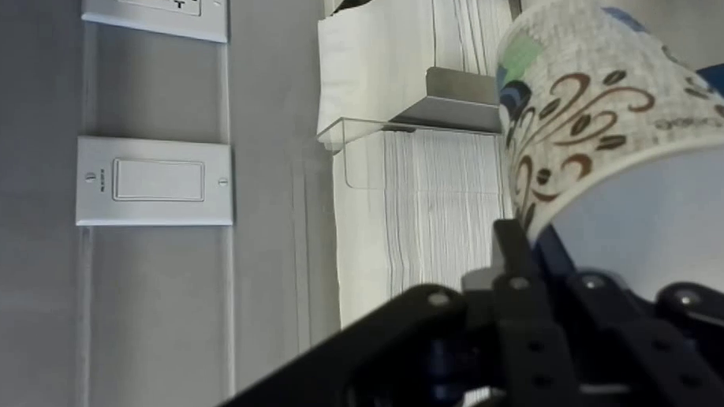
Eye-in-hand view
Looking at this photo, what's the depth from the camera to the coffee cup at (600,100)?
0.152 m.
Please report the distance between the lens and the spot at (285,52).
0.583 m.
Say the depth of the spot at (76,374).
0.456 m.
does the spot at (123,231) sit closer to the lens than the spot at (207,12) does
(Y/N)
Y.
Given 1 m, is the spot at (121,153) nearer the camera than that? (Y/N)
Y.
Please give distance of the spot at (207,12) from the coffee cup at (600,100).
0.481 m.
